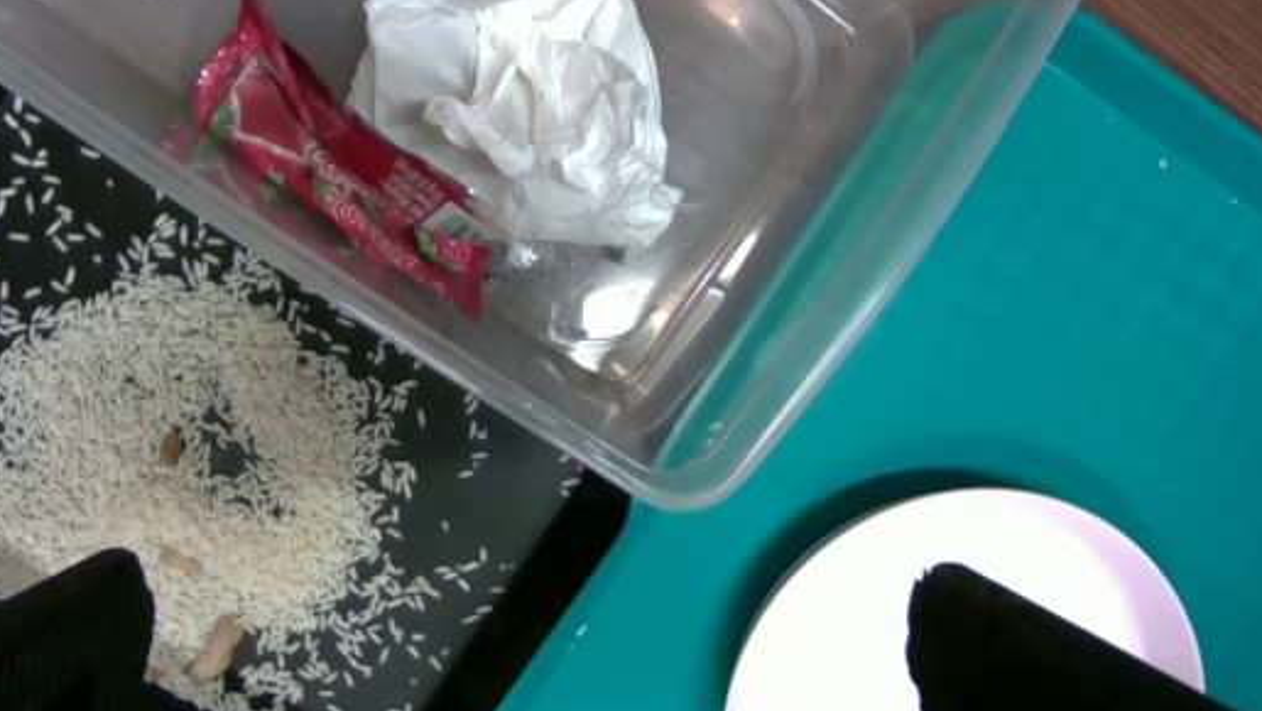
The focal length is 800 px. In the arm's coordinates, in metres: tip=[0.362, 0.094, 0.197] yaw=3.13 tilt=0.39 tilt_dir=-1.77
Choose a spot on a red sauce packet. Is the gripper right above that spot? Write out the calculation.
Red sauce packet: pixel (268, 106)
Going straight down, the gripper lands at: (498, 419)
Gap right in the picture ≈ -0.072 m
Gap up in the picture ≈ 0.087 m
Picture right, in the arm's axes = (cos(yaw), sin(yaw)) = (cos(3.13), sin(3.13)) = (-1.000, 0.012)
Picture up, in the arm's axes = (-sin(yaw), cos(yaw)) = (-0.012, -1.000)
Move = gap right × picture right + gap up × picture up = -0.072 × (-1.000, 0.012) + 0.087 × (-0.012, -1.000) = (0.071, -0.088) m
New position = tip + move = (0.362, 0.094) + (0.071, -0.088) = (0.433, 0.006) m
Distance to move = √(0.071² + (-0.088)²) = 0.113 m
Lined up (within 0.02 m)? 0.113 ≥ 0.02, so no
